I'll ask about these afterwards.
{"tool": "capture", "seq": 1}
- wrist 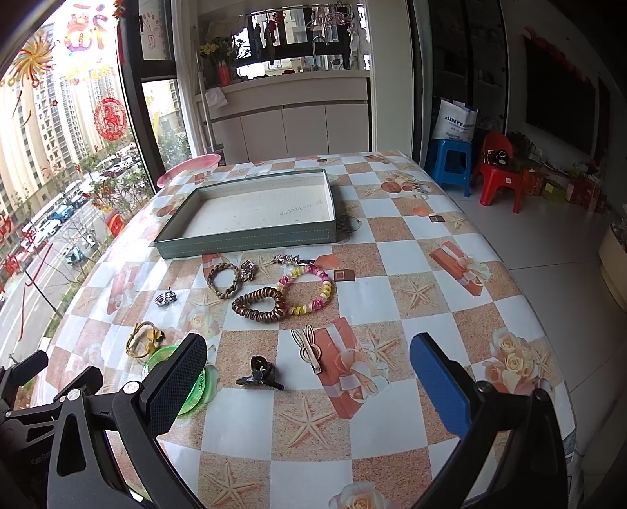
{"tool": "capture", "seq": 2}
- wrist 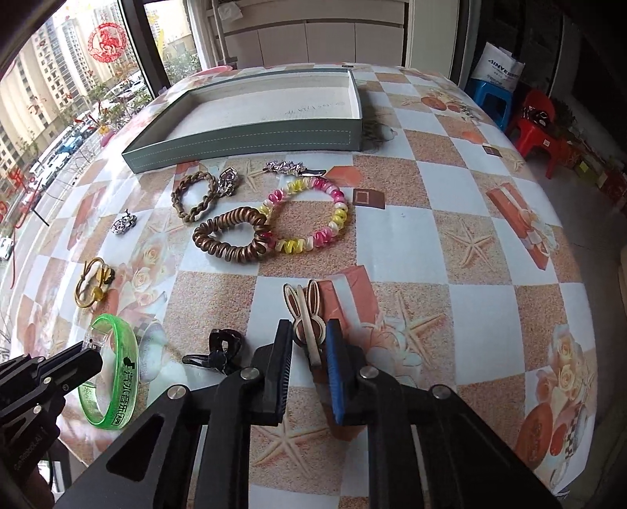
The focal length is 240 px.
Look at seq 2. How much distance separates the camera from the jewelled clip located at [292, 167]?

19.6 centimeters

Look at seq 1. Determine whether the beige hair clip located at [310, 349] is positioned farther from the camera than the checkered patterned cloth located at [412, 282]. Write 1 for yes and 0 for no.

0

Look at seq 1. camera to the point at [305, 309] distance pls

25.5 centimeters

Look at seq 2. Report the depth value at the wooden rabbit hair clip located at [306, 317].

13.4 centimeters

